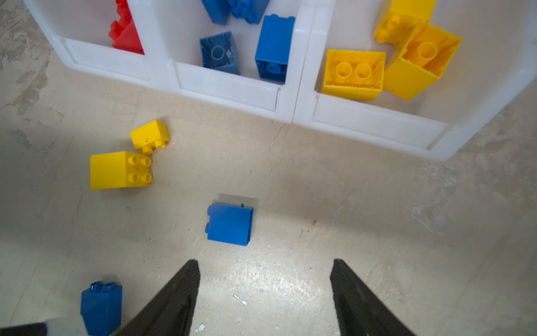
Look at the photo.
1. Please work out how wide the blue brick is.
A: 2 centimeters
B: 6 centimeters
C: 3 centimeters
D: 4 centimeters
D
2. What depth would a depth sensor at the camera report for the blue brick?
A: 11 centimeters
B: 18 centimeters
B
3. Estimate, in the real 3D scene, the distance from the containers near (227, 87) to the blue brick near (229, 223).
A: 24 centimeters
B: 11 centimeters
B
